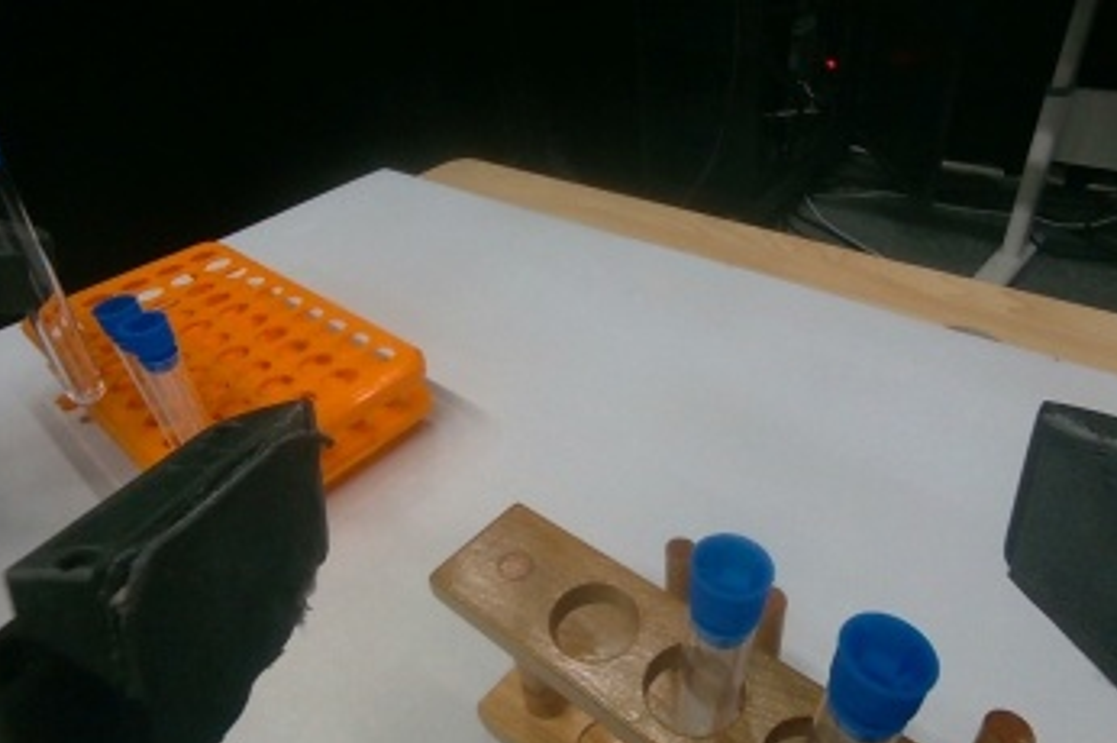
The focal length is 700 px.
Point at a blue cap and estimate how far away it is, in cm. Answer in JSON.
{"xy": [886, 670], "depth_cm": 12.0}
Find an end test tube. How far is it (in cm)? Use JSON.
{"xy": [727, 560], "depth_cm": 13.9}
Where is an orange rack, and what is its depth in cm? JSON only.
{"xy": [279, 347], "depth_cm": 36.4}
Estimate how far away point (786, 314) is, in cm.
42.9
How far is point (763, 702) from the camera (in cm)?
15.4
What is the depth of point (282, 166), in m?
1.273
